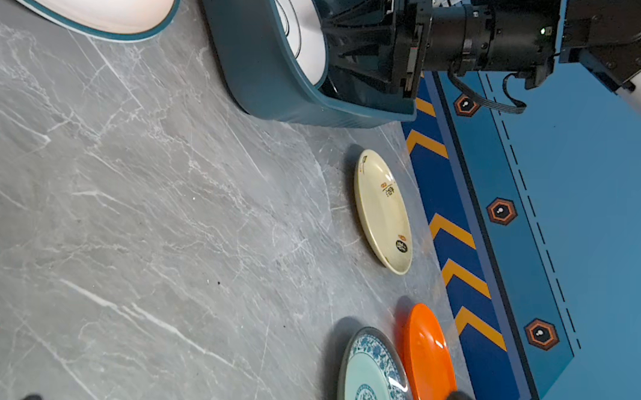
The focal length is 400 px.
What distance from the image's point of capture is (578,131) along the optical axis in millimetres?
756

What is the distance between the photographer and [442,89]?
857mm

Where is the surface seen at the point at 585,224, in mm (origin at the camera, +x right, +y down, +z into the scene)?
(412, 35, 744)

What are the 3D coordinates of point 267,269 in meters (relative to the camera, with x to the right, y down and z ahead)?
(-0.045, 0.051, 0.314)

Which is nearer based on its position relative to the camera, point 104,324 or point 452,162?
point 104,324

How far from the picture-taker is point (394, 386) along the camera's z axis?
441 millimetres

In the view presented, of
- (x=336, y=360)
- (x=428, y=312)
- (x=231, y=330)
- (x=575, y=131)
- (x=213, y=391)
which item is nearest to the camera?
(x=213, y=391)

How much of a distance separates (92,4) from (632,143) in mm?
791

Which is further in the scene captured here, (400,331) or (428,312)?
(428,312)

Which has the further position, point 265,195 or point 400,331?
point 400,331

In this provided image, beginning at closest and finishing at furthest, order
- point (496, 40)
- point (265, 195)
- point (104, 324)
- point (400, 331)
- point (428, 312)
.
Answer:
point (104, 324)
point (265, 195)
point (496, 40)
point (400, 331)
point (428, 312)

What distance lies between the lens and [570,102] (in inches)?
30.07

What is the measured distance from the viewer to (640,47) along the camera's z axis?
1.156 feet

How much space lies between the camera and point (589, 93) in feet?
2.48

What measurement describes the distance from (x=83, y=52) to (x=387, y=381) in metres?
0.39

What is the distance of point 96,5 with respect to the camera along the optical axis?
8.76 inches

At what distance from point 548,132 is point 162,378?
0.76 m

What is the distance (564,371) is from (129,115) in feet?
2.54

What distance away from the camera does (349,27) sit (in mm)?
427

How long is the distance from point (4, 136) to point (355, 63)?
37.4cm

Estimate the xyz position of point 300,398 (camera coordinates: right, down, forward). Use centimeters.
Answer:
(-1.9, 14.0, 31.2)

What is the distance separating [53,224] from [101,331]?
5.4 centimetres

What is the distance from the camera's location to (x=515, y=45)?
1.319ft
